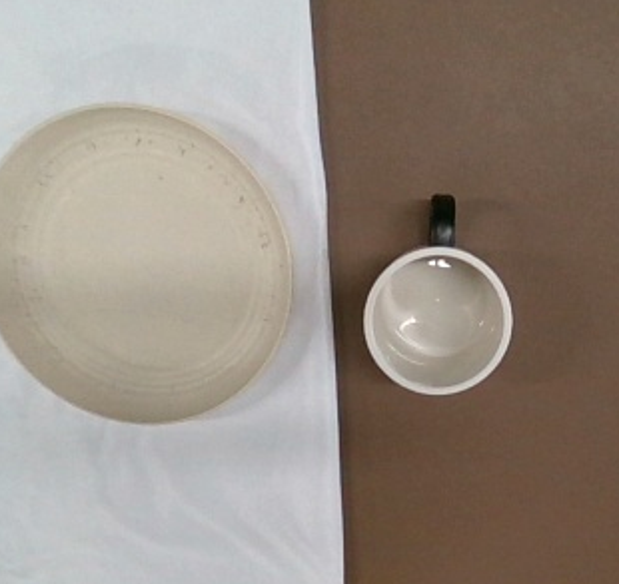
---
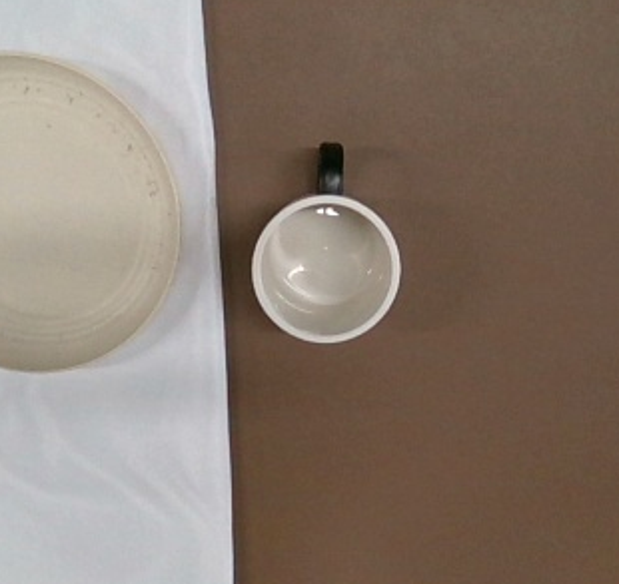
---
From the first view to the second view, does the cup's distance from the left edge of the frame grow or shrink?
shrink

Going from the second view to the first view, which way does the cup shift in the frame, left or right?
right

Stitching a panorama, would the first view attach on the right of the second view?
no

